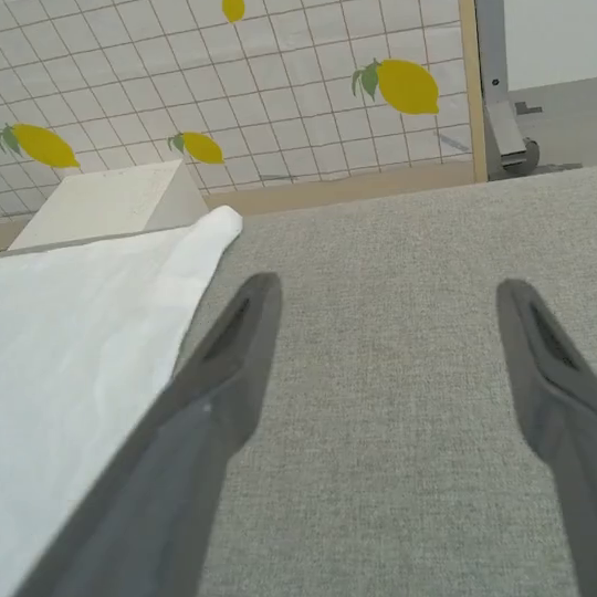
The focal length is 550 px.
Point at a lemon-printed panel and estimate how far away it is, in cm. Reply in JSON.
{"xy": [103, 11], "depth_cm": 72.2}
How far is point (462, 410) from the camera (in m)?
0.198
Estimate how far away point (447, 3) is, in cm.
68.4
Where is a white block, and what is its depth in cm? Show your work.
Location: (114, 199)
Edges: (35, 213), (198, 190)
Span in the image = sqrt((198 - 35)^2 + (213 - 190)^2) = 165 px
Real span: about 25.0 cm
Distance from the camera = focal length * real span / span in the image = 550 * 25.0 / 165 = 83.3 cm
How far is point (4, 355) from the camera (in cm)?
27.2
